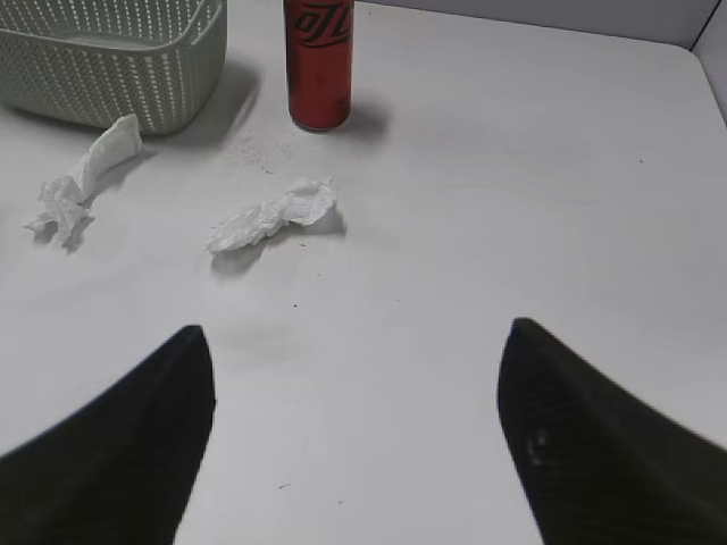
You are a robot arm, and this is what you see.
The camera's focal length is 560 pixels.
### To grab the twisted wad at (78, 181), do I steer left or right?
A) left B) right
A

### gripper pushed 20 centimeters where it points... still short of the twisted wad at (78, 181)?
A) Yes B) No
A

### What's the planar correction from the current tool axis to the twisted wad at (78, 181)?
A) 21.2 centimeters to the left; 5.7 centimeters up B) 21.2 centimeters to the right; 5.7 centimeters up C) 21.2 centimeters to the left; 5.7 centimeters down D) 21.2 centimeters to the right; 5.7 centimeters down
C

